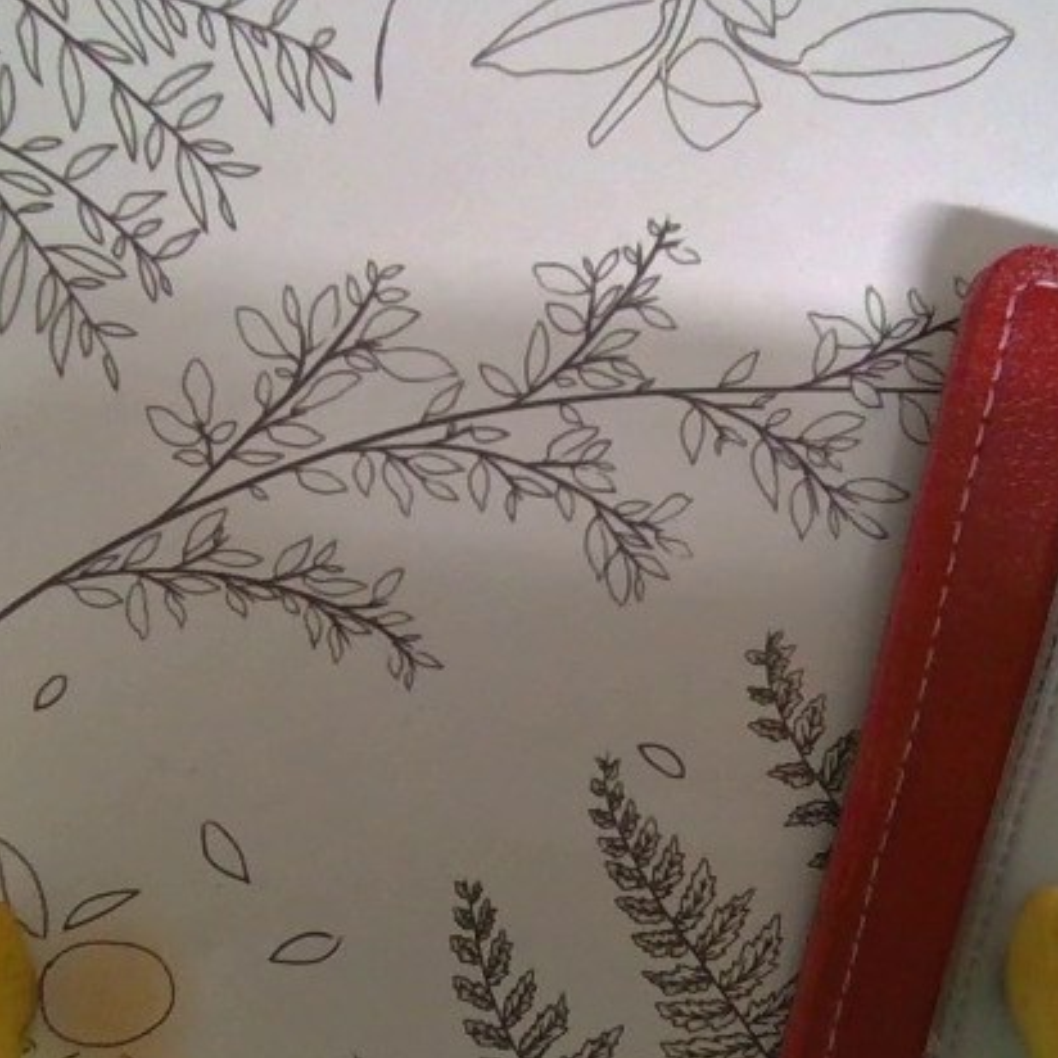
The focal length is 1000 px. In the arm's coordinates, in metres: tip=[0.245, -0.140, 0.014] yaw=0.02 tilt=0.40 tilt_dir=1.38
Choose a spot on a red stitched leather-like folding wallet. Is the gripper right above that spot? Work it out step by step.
Red stitched leather-like folding wallet: pixel (1046, 314)
Where the gripper would land: (514, 923)
Error right in the picture: about 0.047 m
Error up in the picture: about 0.057 m
Picture right, in the arm's axes = (cos(yaw), sin(yaw)) = (cos(0.02), sin(0.02)) = (1.000, 0.020)
Picture up, in the arm's axes = (-sin(yaw), cos(yaw)) = (-0.020, 1.000)
Move = error right * picture right + error up * picture up = 0.047 * (1.000, 0.020) + 0.057 * (-0.020, 1.000) = (0.046, 0.058) m
New position = tip + move = (0.245, -0.140) + (0.046, 0.058) = (0.291, -0.082) m
Length of the move = sqrt(0.046^2 + 0.058^2) = 0.074 m
Lined up (within 0.02 m)? 0.074 >= 0.02, so no
